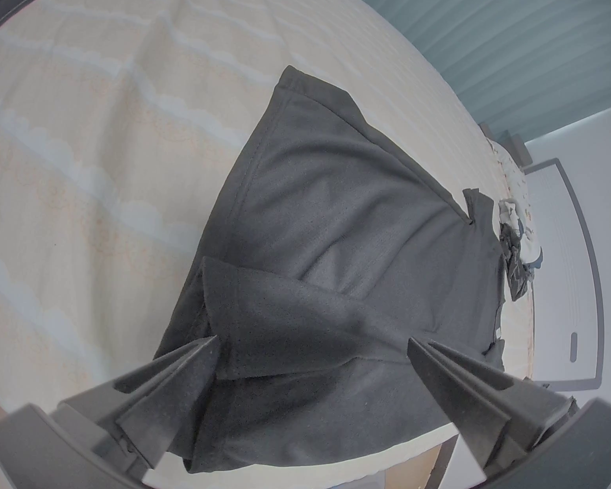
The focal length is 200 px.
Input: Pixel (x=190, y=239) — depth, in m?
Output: Around 0.103 meters.
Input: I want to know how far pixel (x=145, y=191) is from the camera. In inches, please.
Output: Around 3.7 inches.
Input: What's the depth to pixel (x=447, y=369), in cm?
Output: Around 5.9 centimeters.
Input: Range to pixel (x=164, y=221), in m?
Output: Around 0.098 meters.
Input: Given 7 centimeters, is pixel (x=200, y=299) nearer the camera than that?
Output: Nope.
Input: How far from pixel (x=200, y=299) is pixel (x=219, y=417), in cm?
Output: Around 6.6 centimeters.
